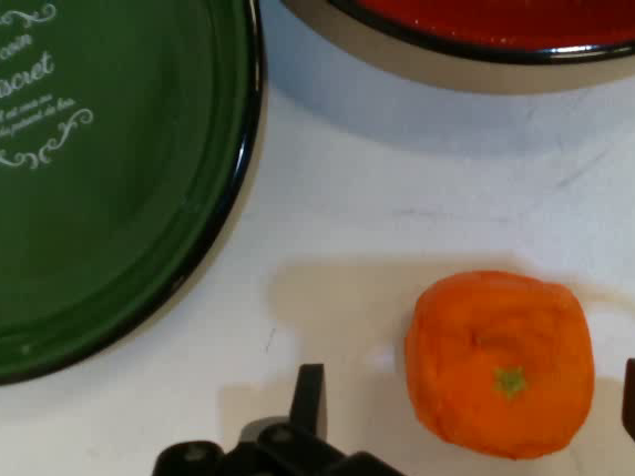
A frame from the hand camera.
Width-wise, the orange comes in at 5.7cm.
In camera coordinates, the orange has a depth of 19.9cm.
